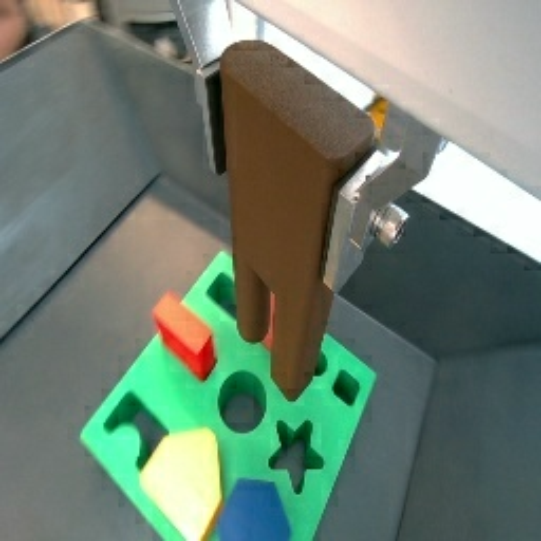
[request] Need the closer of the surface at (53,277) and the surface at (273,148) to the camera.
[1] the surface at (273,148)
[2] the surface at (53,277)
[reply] 1
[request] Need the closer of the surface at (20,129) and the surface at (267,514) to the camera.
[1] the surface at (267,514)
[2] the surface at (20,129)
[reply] 1
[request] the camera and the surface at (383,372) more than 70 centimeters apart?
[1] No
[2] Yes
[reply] 1
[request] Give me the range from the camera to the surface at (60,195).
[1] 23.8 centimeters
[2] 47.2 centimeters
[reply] 2
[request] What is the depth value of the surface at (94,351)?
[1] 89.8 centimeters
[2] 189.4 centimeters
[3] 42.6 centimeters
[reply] 3
